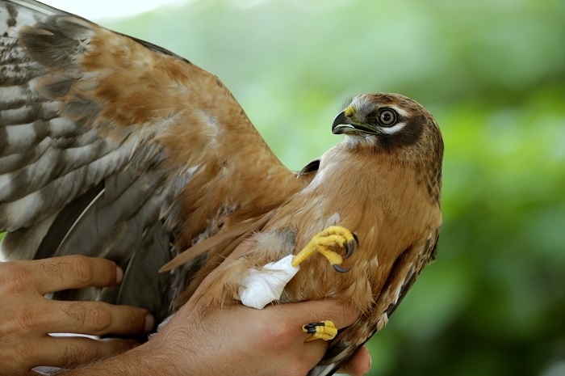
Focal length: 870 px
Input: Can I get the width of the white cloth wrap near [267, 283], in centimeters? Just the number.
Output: 2.4
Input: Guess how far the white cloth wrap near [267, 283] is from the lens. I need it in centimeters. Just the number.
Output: 52.8
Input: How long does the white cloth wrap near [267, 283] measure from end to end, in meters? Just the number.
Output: 0.042
